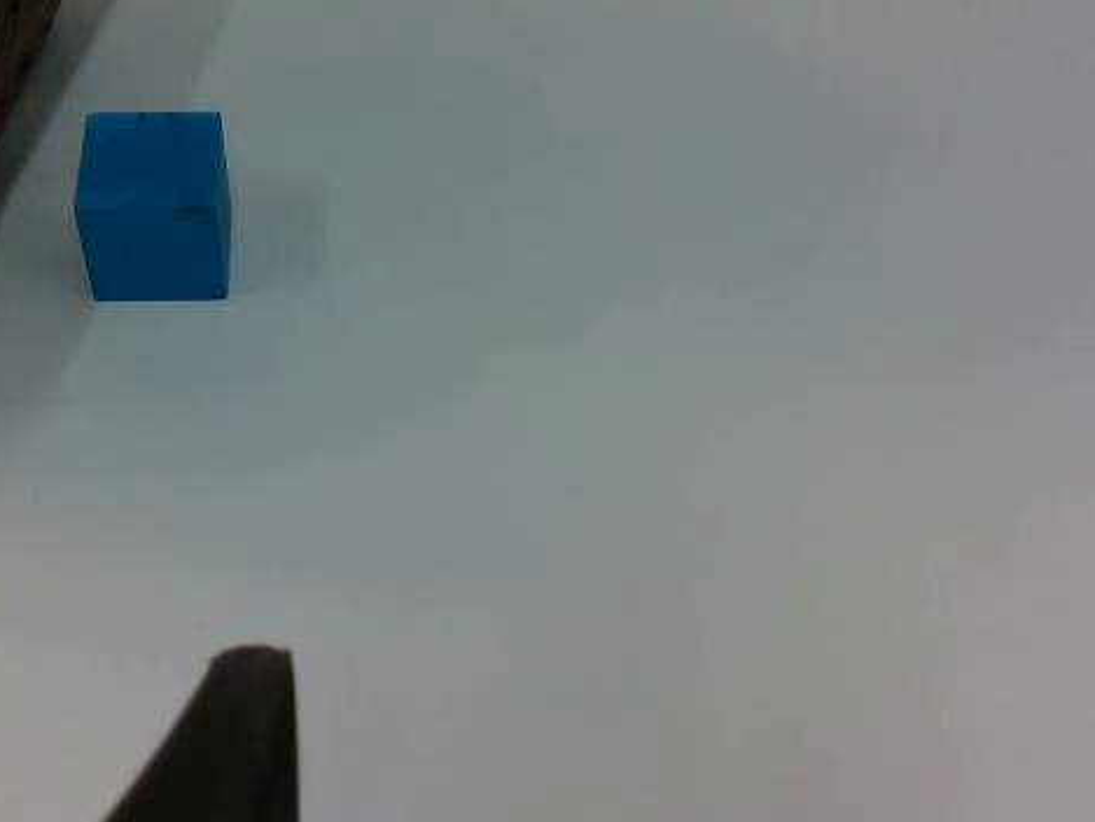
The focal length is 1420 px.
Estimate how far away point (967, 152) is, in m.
0.55
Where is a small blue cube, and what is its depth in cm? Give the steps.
Pixel: (155, 178)
Endpoints: (152, 115), (152, 300)
Size in pixels = 300 - 115 = 185 px
Physical size ≈ 6.4 cm
Depth = focal length * physical size / size in pixels = 1420 * 6.4 / 185 = 49.1 cm
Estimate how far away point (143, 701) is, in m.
0.40
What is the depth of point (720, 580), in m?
0.43
